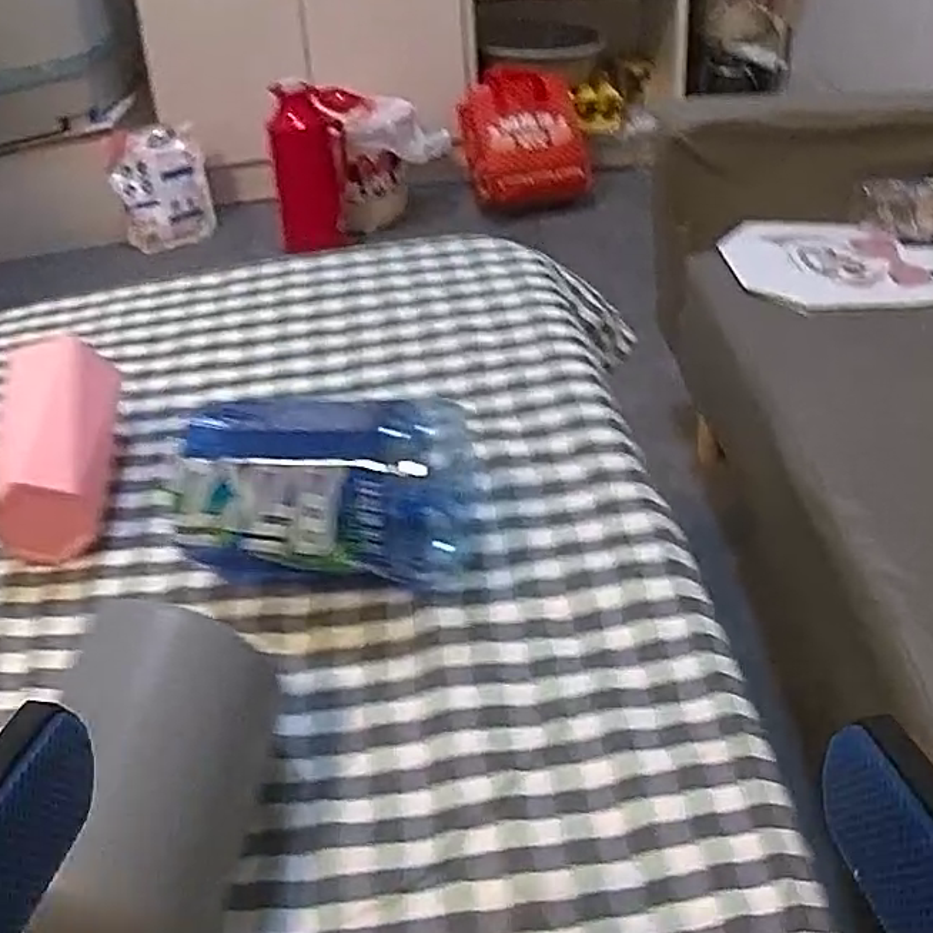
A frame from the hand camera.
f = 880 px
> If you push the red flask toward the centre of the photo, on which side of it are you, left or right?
left
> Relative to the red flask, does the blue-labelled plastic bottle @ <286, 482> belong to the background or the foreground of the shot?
the foreground
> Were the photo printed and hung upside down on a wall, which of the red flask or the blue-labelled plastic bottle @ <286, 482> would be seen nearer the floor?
the red flask
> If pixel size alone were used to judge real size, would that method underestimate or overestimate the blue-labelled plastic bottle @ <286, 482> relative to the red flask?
overestimate
